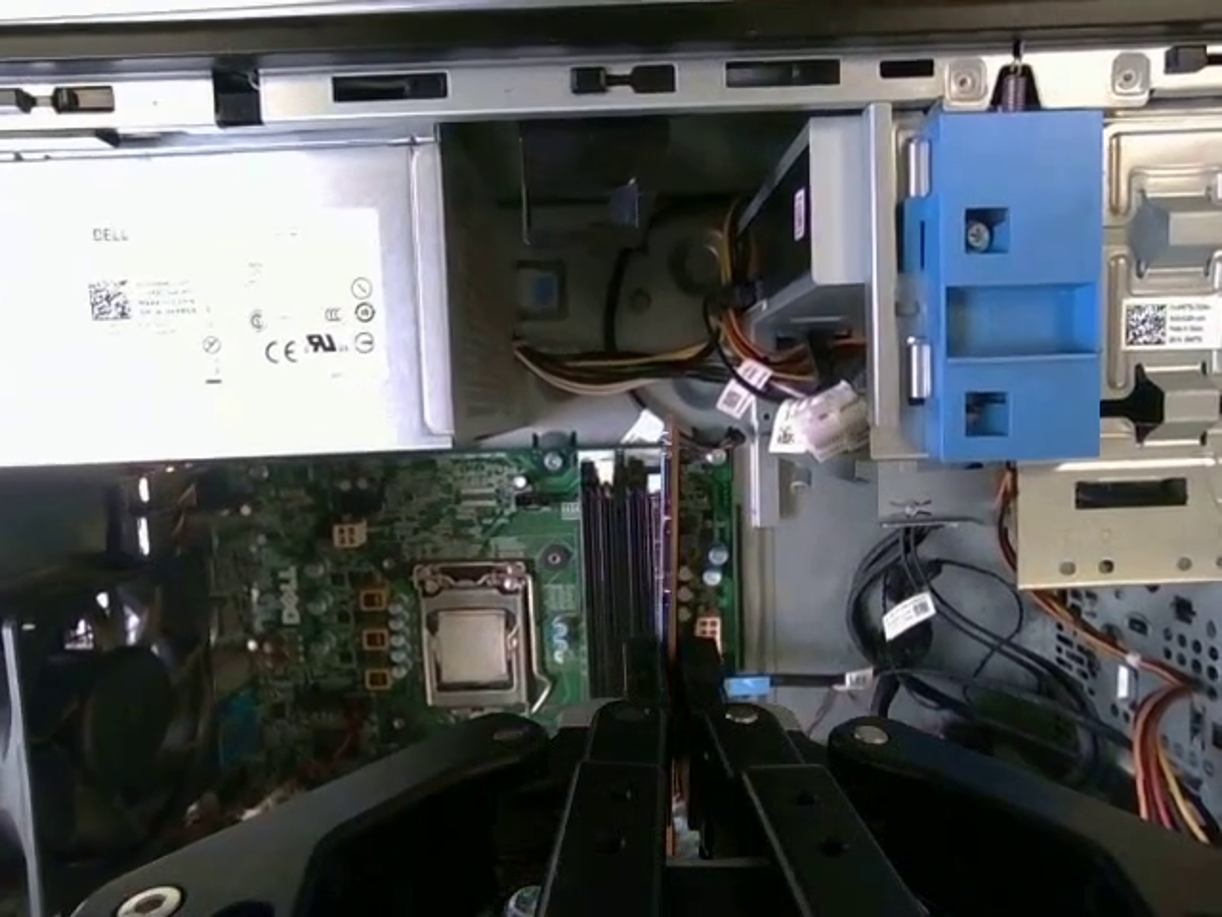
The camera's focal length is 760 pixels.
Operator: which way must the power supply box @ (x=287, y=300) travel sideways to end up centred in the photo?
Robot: Right.
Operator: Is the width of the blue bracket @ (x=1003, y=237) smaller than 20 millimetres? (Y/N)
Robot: N.
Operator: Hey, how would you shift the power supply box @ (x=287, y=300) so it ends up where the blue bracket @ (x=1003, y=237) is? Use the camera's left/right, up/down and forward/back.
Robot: Right 175 millimetres, then up 13 millimetres, then back 11 millimetres.
